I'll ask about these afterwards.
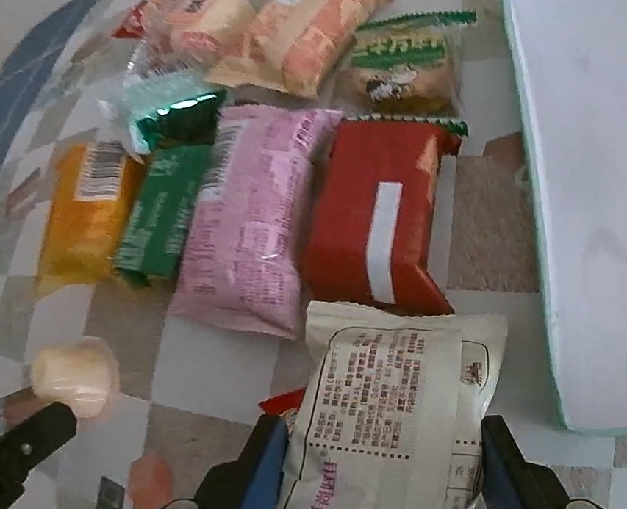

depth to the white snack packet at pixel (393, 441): 10.3 cm.
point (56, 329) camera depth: 25.1 cm.
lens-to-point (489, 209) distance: 17.0 cm.
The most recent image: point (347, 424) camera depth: 10.9 cm.
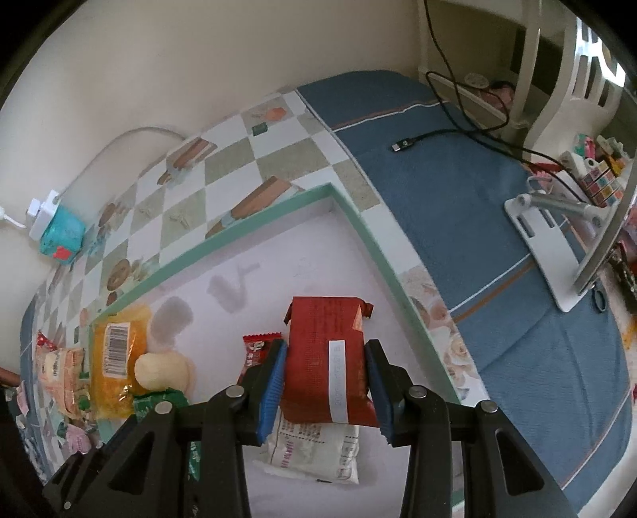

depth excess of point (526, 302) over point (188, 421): 7.8 cm.
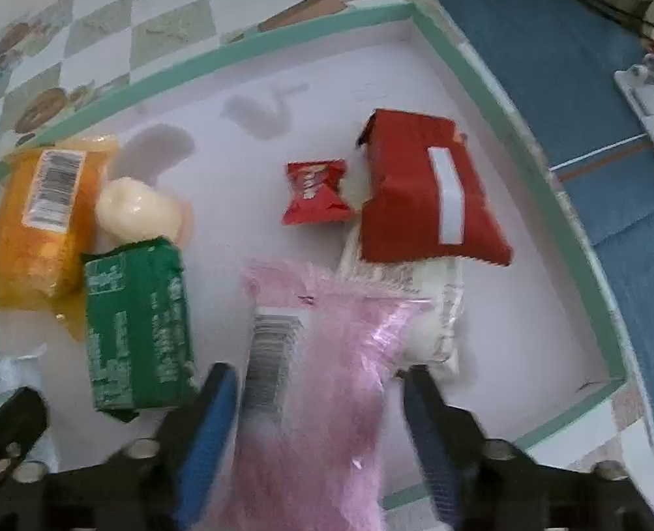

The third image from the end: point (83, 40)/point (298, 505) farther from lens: Point (83, 40).
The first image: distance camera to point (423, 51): 19.1 cm.
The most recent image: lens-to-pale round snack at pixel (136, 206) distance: 15.8 cm.
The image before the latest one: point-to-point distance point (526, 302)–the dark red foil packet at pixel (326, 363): 15.9 cm.
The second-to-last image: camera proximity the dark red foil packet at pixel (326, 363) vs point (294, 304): The dark red foil packet at pixel (326, 363).
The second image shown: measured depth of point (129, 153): 27.2 cm.
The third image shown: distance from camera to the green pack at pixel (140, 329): 15.0 cm.
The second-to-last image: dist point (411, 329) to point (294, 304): 7.3 cm.
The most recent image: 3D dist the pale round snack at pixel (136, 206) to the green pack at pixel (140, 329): 5.3 cm.
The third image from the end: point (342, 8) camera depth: 22.0 cm.
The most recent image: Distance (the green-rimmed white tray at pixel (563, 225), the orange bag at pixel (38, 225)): 24.2 cm.
